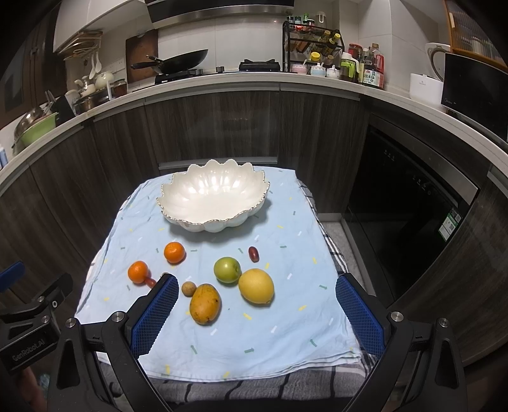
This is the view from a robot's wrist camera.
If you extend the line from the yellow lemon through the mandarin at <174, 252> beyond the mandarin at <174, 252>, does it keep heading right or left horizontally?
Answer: left
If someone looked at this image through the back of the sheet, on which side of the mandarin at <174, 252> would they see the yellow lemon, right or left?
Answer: left
